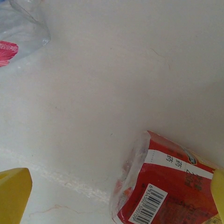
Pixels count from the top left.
In the gripper frame, the vertical correction needed to align with the red-and-white carton at (166, 191) is 1 cm down.
To center on the red-and-white carton at (166, 191), the arm must translate right.
